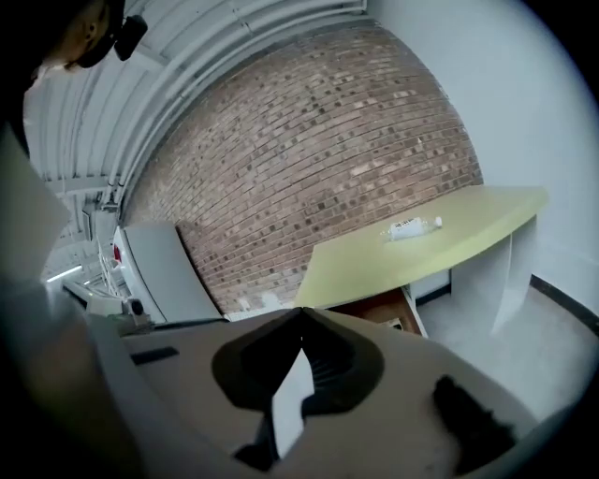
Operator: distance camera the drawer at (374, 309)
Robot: 0.501 meters
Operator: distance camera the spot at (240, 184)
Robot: 0.979 meters
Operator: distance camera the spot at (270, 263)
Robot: 1.088 meters
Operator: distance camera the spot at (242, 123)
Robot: 0.857 meters
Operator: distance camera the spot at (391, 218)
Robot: 0.784 meters
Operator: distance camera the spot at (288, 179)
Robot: 0.903 meters
